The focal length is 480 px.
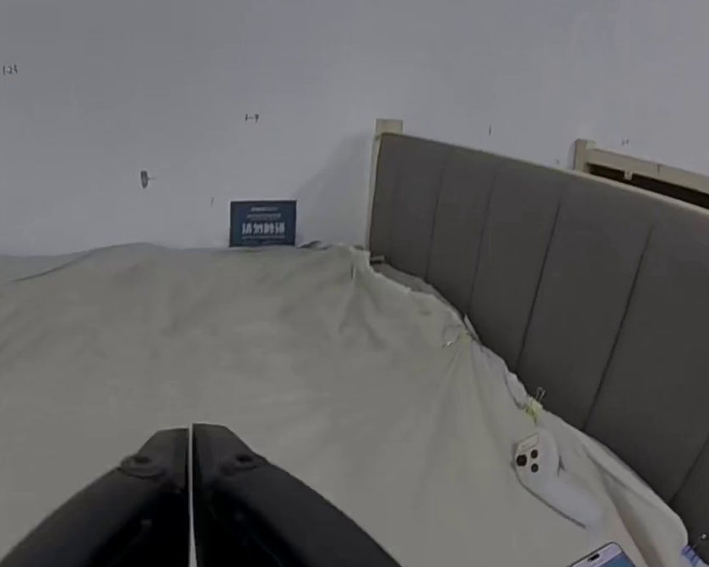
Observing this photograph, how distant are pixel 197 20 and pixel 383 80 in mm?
520

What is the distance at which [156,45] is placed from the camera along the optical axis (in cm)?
97.2

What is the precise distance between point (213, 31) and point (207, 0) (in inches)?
3.21

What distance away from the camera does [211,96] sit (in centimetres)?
107.2

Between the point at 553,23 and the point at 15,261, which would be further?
the point at 553,23

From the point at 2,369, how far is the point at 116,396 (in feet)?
0.603

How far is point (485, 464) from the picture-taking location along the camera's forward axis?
540 mm

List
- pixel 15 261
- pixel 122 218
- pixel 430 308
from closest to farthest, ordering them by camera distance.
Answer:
1. pixel 430 308
2. pixel 15 261
3. pixel 122 218

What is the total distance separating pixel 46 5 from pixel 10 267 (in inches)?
25.38

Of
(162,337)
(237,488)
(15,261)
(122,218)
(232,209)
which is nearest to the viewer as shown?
(237,488)

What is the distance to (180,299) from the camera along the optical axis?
2.764 feet

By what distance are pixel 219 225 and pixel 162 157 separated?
233 mm

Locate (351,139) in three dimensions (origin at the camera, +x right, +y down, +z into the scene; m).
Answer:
(0.002, -0.381, 1.257)

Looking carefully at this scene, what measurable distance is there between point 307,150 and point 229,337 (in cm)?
65.0

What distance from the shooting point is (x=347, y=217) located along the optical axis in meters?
1.333

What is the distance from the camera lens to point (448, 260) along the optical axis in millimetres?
904

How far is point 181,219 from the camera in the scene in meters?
1.154

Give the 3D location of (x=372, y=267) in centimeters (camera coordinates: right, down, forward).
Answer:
(4.1, -3.6, 107.9)

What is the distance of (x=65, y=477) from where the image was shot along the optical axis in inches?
16.17

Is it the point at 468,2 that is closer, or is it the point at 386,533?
the point at 386,533

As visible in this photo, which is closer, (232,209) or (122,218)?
(122,218)

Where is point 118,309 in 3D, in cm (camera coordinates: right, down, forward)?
(-41.1, 5.3, 77.3)

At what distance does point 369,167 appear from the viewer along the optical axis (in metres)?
1.305
